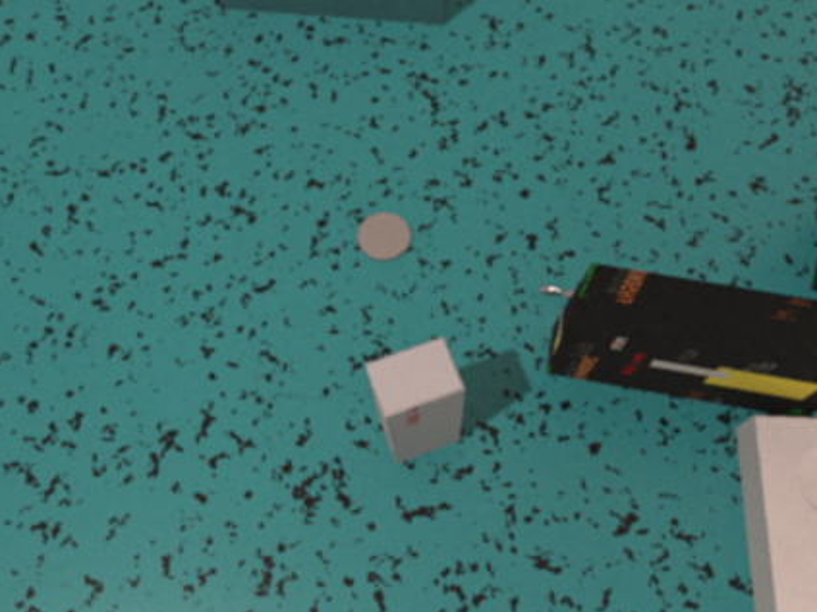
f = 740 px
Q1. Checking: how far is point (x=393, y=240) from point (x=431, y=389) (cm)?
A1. 10.9

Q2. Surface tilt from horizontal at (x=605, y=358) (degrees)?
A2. 90

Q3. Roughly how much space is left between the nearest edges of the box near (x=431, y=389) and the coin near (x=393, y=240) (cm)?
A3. 6.4

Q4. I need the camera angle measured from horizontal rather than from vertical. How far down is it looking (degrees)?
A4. 66

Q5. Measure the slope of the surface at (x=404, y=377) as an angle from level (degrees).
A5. 0

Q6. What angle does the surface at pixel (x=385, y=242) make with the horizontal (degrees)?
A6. 0

